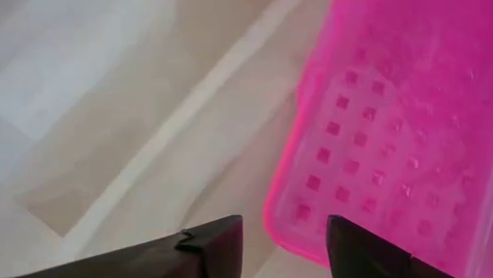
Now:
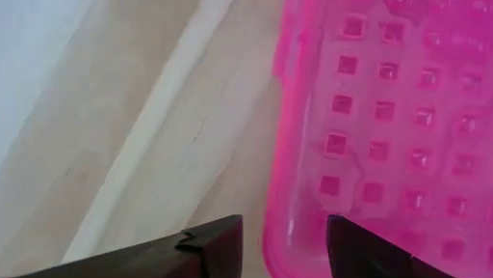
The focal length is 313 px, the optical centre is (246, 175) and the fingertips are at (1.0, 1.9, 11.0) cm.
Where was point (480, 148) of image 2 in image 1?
[418, 181]
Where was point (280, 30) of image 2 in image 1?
[304, 68]
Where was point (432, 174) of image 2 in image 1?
[384, 190]
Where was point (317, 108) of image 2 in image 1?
[316, 127]
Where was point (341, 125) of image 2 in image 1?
[329, 142]
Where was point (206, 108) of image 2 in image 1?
[236, 108]
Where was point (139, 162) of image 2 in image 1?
[175, 138]
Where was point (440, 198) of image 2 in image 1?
[387, 208]
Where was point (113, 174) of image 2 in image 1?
[151, 144]
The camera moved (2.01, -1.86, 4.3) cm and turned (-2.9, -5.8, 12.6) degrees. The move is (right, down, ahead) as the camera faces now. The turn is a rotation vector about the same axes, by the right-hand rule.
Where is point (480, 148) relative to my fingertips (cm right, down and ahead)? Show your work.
Match in image 1: (418, 181)
Lens distortion: small
With the camera's turn undone = (418, 181) rotated by (2.9, 5.8, -12.6) degrees = (457, 121)
Parallax in y = 121 - 148 = -27 px
Pixels from centre = 121 - 175 = -54 px
Depth = (focal length * move down - pixels from centre * move ahead) / parallax = (313 * (-1.86) - (-54) * 4.3) / (-27) = (-582.18 - (-232.2)) / (-27) = -349.98 / (-27) = 13.0 cm
Right of the camera ≈ 9.9 cm
Down from the camera ≈ -1.1 cm
Offset = (right, down, depth) - fingertips = (9.9, -1.1, 13.0) - (1.0, 1.9, 11.0) = (8.9, -3.0, 2.0) cm
Between the fingers? no
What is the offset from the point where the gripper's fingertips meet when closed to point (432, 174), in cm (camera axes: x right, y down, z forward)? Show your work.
Match in image 1: (384, 190)
Lens distortion: small
With the camera's turn undone = (384, 190) rotated by (2.9, 5.8, -12.6) degrees = (422, 139)
Parallax in y = 139 - 174 = -35 px
Pixels from centre = 139 - 175 = -36 px
Depth = (focal length * move down - pixels from centre * move ahead) / parallax = (313 * (-1.86) - (-36) * 4.3) / (-35) = (-582.18 - (-154.8)) / (-35) = -427.38 / (-35) = 12.2 cm
Right of the camera ≈ 7.4 cm
Down from the camera ≈ 0.0 cm
Offset = (right, down, depth) - fingertips = (7.4, 0.0, 12.2) - (1.0, 1.9, 11.0) = (6.4, -1.9, 1.2) cm
Between the fingers? no
